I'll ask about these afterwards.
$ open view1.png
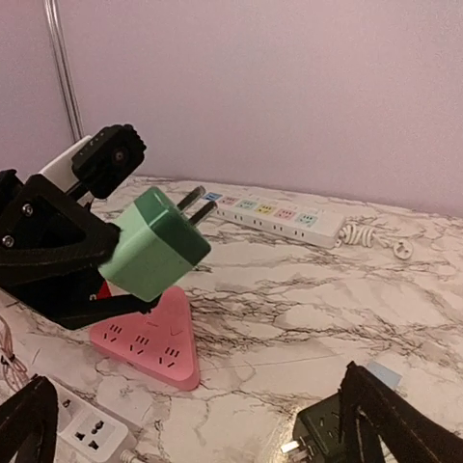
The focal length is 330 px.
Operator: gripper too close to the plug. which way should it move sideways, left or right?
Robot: right
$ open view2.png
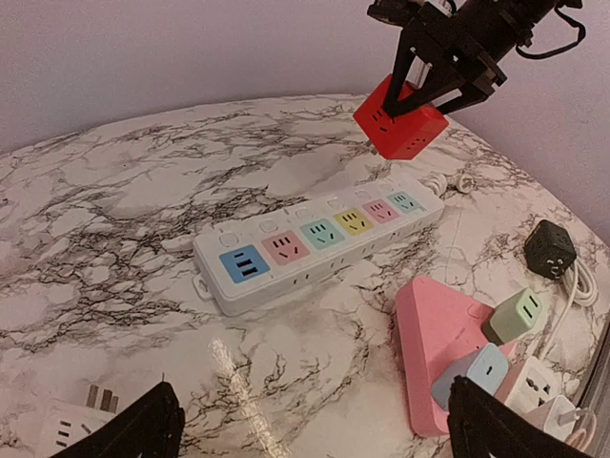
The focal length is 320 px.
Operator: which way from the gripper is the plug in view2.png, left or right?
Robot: right
